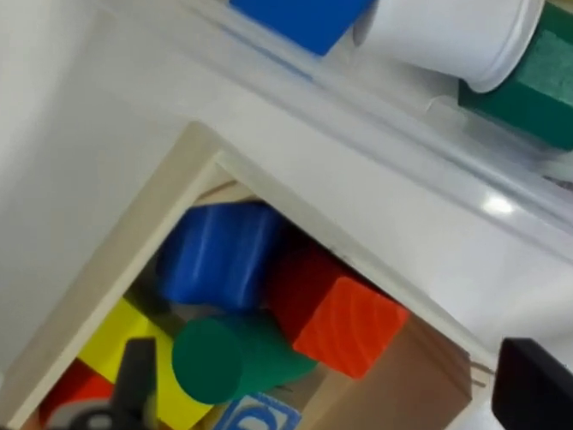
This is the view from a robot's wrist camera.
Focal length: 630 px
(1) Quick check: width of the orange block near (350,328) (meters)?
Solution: About 0.029 meters, judging by the image.
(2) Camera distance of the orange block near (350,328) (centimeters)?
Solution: It's 18.8 centimeters away.
